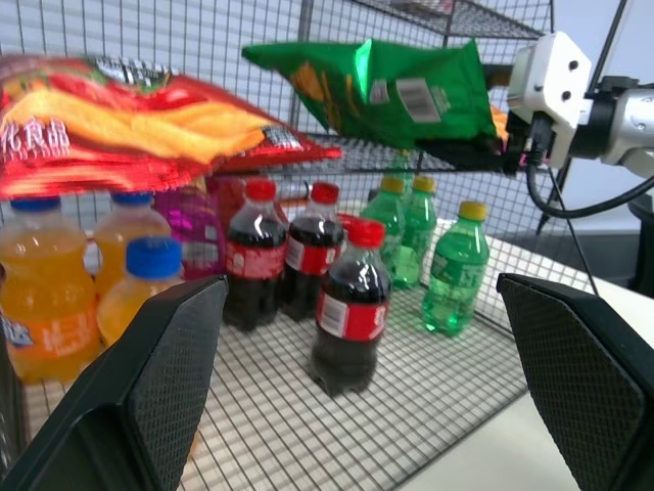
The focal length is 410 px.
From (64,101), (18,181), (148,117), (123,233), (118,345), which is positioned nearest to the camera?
(118,345)

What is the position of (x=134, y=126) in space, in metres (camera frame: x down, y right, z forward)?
(-0.050, -0.079, 0.164)

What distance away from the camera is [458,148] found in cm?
29.3

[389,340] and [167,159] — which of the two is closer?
[167,159]

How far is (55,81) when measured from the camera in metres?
0.15

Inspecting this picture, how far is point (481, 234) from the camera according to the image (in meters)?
0.43

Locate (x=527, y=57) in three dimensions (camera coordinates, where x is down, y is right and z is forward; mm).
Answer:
(-117, 123, 243)

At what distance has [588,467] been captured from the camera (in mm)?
69

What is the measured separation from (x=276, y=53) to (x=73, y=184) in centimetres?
21.4

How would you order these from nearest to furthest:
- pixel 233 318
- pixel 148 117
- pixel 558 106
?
pixel 148 117
pixel 558 106
pixel 233 318

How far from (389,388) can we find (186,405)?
12.40 inches

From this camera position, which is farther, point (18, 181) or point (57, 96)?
point (57, 96)

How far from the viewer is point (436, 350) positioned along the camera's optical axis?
42.7 centimetres

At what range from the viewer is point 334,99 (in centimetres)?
31.0

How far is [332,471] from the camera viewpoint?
10.89 inches

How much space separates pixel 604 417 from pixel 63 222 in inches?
12.23

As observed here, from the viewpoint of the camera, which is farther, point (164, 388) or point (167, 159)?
point (167, 159)

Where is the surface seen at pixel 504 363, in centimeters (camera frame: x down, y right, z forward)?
(12.3, 18.8, 42.5)

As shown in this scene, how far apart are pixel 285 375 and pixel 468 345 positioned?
0.704 ft

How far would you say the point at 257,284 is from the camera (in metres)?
0.37

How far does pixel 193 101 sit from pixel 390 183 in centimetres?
32.9

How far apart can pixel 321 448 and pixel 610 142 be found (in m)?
0.30

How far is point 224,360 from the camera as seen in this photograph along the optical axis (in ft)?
1.19
